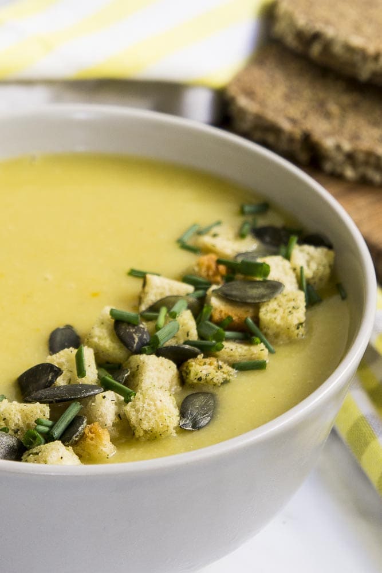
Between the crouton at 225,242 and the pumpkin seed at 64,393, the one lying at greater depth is the crouton.
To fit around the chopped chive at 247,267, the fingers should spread 0.003 m.
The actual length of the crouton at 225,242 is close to 0.015 m.
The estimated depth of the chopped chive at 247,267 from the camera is 0.254 m.
